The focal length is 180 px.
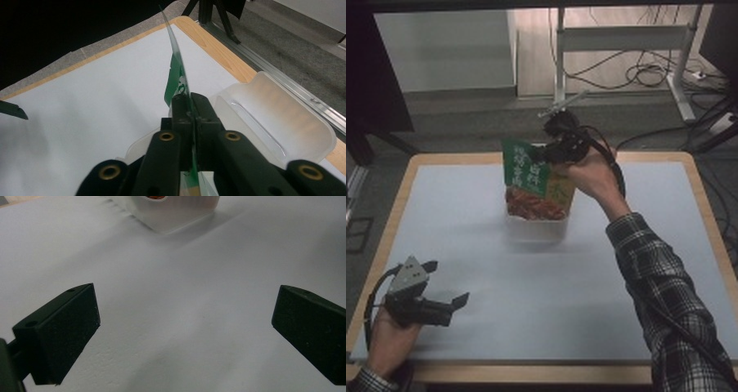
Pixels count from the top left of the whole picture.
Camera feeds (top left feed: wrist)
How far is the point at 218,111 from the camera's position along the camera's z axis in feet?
0.974

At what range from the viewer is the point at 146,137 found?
25.6 centimetres

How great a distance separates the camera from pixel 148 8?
1.330 meters

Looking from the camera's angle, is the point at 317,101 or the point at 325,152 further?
the point at 317,101

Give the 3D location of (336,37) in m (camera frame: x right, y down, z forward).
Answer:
(1.170, -0.433, 1.260)

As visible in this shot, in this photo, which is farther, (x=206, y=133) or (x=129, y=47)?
(x=129, y=47)

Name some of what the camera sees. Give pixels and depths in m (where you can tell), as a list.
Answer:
- tub (281,126): 0.267 m
- thin green packet (176,70)

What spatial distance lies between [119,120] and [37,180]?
157 millimetres

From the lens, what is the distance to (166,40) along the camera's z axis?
17.17 inches

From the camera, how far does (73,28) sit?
44.05 inches

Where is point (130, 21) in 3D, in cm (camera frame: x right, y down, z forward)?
(-30.9, -55.4, 128.7)

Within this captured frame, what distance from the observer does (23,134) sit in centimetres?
33.0

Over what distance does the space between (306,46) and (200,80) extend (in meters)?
1.354

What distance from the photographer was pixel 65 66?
1334 millimetres

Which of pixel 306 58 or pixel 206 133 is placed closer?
pixel 206 133

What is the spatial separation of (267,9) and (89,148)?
1799 mm

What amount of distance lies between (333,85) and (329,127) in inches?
48.53

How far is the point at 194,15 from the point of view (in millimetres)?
1594
